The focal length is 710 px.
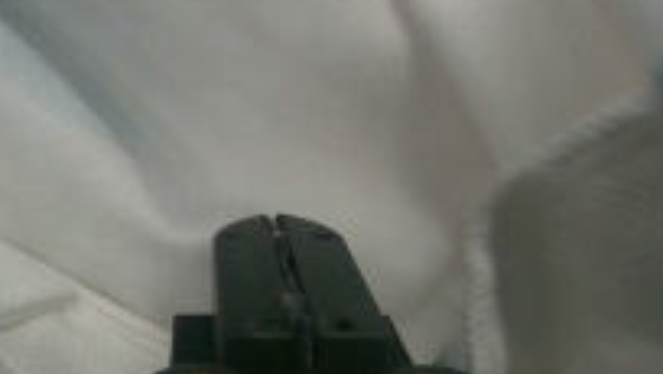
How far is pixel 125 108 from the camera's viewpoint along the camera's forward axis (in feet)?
0.440

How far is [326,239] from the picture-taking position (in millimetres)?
103

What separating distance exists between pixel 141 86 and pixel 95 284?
1.55 inches

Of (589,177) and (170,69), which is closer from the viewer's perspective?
(589,177)

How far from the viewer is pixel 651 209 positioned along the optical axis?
100 mm

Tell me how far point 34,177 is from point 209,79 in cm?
3.7

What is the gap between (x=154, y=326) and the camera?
116 millimetres

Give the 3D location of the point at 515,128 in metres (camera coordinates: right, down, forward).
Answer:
(0.026, -0.008, 0.110)

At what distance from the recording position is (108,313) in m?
0.117

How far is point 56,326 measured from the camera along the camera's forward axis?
11.5 cm

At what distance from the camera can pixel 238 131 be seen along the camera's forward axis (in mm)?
131

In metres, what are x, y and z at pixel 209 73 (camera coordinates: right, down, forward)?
(-0.023, -0.021, 0.131)

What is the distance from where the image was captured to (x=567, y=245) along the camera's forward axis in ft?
0.341

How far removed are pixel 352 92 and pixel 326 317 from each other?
6.3 centimetres

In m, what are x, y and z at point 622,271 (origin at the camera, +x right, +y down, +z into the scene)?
(0.039, 0.012, 0.104)

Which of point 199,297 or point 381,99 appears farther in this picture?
point 381,99

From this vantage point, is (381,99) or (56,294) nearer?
(56,294)

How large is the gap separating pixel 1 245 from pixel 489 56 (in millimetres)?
91

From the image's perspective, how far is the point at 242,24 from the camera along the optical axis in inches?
5.00

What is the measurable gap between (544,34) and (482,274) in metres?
0.035

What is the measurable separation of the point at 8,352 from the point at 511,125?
8.8 cm
